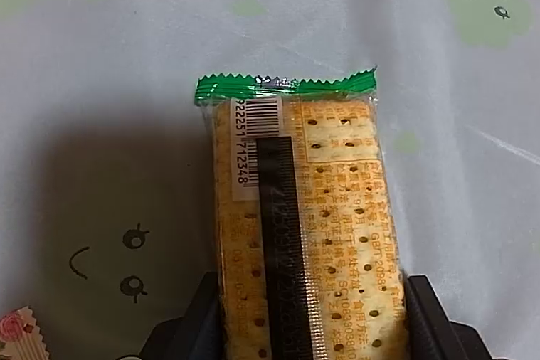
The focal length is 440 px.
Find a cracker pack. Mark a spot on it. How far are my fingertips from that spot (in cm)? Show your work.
Where the fingertips would meet: at (318, 289), depth ≈ 12.9 cm
Cracker pack: at (310, 280), depth ≈ 10.6 cm
Forward = object depth - fingertip depth = 10.6 - 12.9 = -2.3 cm
Right of the fingertips ≈ -0.2 cm
Down from the fingertips ≈ -0.9 cm
Straight-line distance = sqrt(forward^2 + right^2 + down^2) = sqrt((-2.3)^2 + (-0.2)^2 + (-0.9)^2) = 2.5 cm
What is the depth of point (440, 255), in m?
0.13
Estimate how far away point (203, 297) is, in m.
0.10
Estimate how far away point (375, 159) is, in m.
0.12
